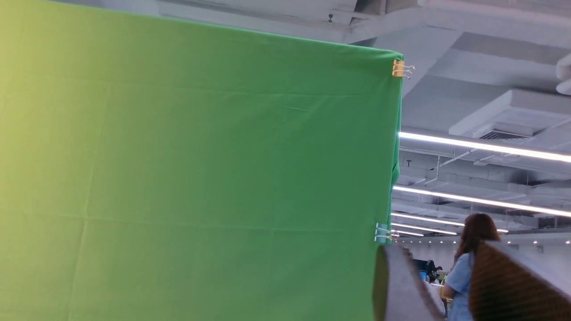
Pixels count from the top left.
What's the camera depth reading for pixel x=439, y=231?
4.1 m
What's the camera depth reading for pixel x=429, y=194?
4.1 m
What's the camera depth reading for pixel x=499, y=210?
4.1 m
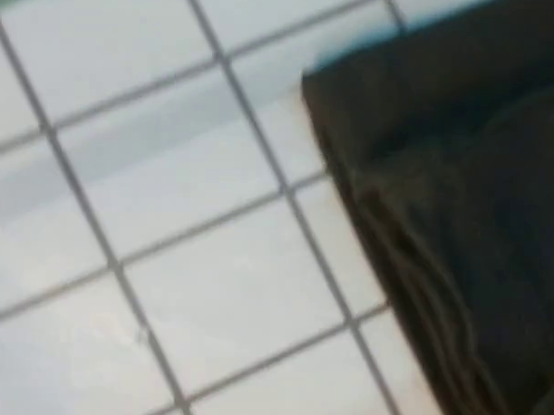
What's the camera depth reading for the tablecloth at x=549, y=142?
0.2 m
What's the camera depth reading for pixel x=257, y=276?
0.2 m
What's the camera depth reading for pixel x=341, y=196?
0.2 m
